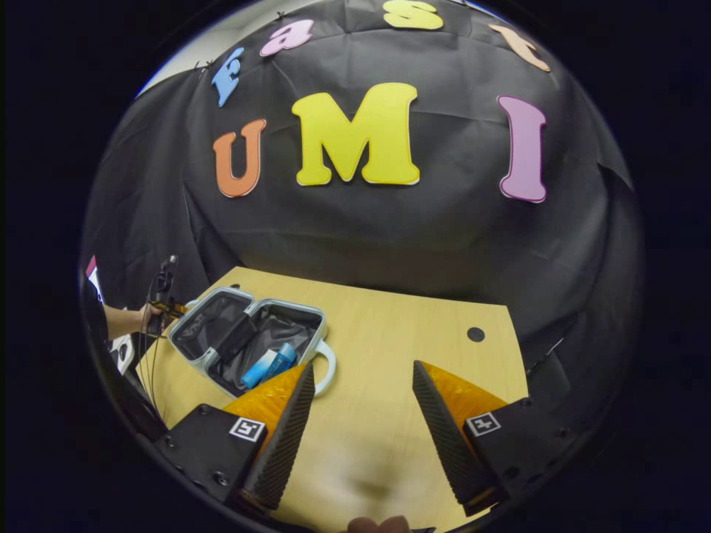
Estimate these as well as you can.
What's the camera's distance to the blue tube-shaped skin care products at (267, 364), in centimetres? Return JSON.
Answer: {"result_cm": 46.1}
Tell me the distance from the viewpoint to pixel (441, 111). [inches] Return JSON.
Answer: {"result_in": 16.0}
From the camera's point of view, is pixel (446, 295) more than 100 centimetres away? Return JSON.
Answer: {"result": false}
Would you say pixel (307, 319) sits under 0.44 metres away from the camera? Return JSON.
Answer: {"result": false}
